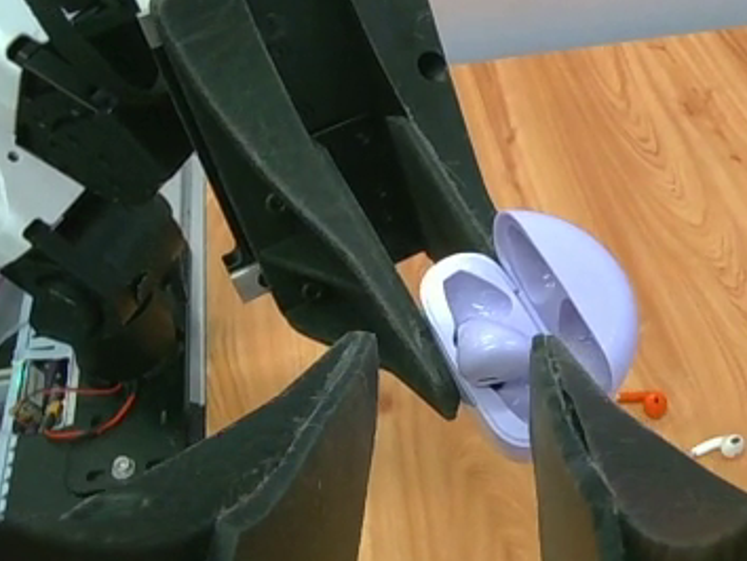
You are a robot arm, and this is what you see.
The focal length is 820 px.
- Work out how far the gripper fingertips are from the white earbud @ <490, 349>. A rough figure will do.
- 1 in
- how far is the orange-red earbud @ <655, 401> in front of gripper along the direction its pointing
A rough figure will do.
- 7 in
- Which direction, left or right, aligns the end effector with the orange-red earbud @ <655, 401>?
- right
